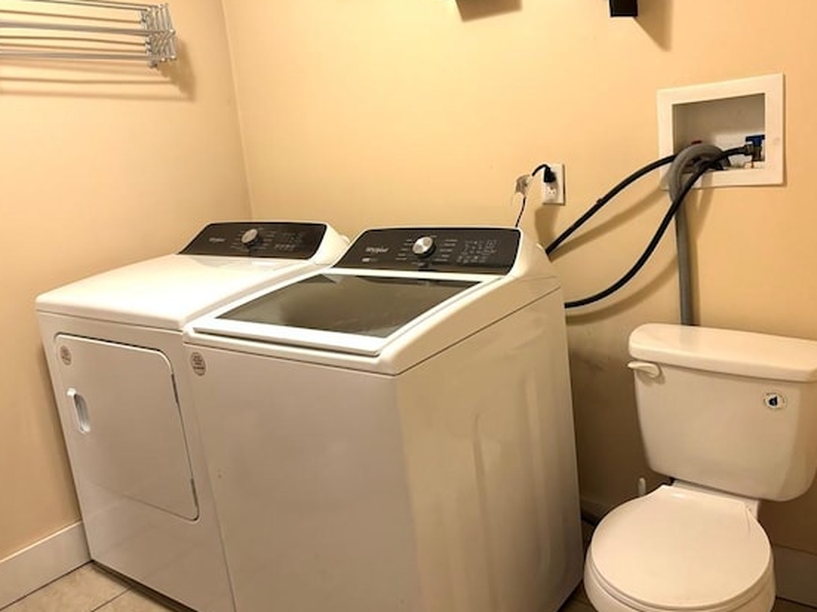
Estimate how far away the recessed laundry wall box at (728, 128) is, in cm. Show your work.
Endpoints: (657, 130), (784, 130)
Physical size ≈ 29.6 cm
Apparent size = 784 - 657 = 127 px
Focal length ≈ 730 px
Distance from the camera = focal length * physical size / apparent size = 730 * 29.6 / 127 = 170.1 cm
